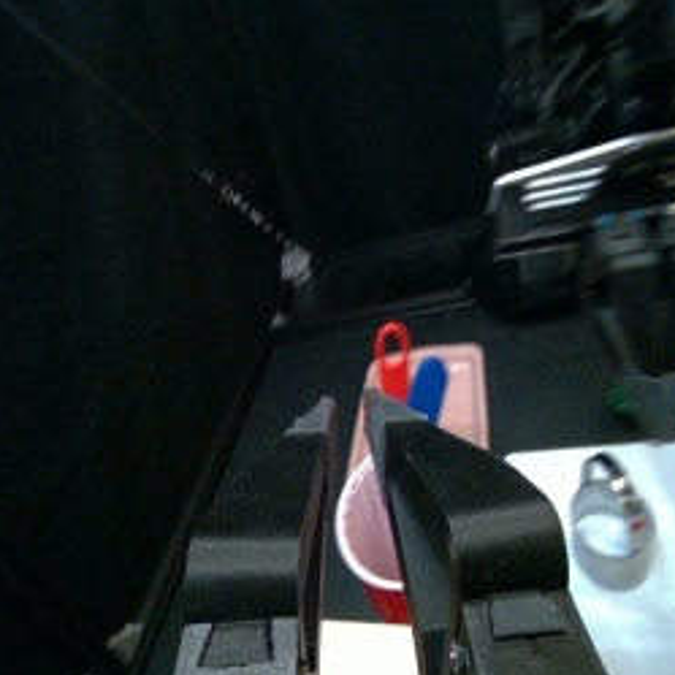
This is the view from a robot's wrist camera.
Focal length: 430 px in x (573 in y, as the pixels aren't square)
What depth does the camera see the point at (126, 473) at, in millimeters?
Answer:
Close to 436 millimeters.
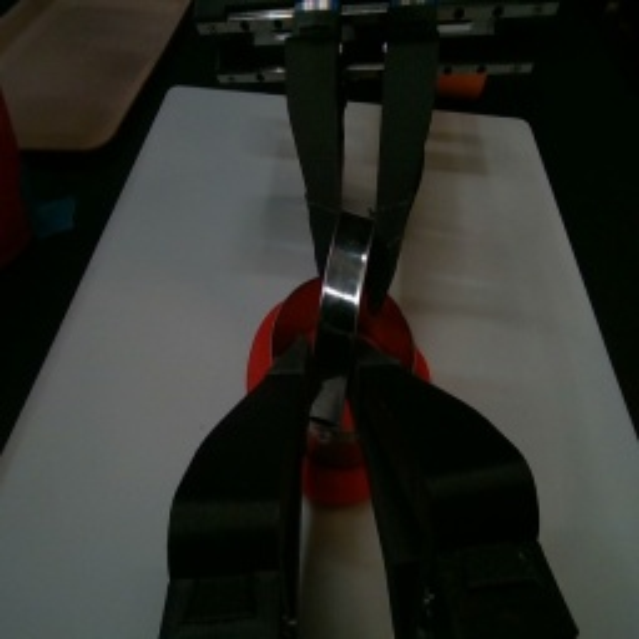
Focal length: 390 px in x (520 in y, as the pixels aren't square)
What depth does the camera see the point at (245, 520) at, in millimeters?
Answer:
Close to 70 millimeters.
